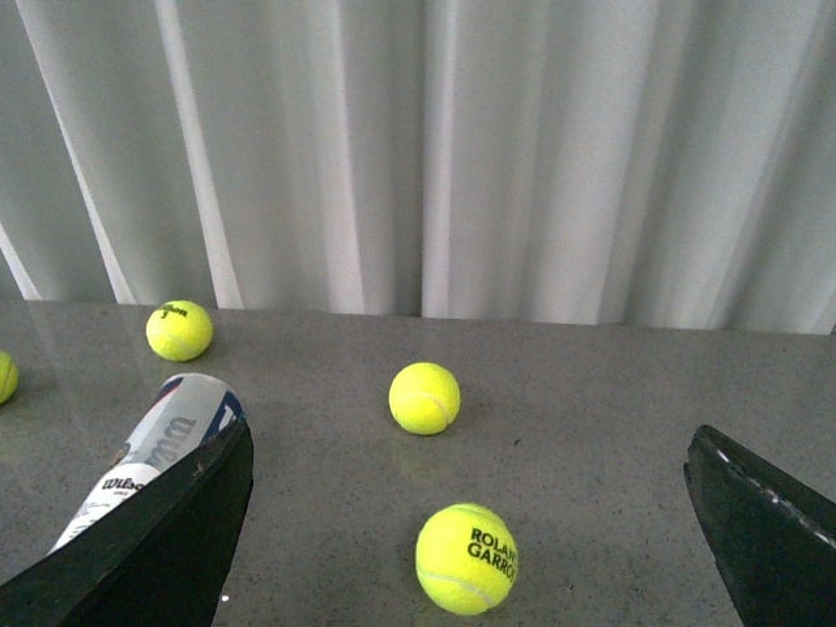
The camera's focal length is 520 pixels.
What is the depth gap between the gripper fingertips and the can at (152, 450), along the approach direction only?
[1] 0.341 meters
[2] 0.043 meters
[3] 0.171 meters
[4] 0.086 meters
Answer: 3
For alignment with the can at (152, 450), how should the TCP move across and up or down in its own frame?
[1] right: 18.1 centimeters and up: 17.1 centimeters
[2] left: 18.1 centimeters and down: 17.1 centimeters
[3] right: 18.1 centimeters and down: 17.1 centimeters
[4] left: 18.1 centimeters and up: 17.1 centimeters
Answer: 2
